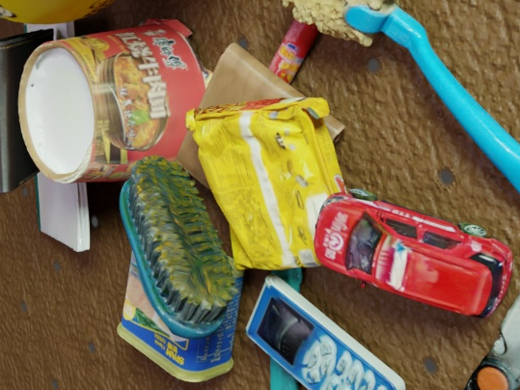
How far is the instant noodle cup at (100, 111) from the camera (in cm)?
70.2
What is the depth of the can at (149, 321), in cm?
69.9
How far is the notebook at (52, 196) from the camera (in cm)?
81.8
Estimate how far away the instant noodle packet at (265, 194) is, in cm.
59.8
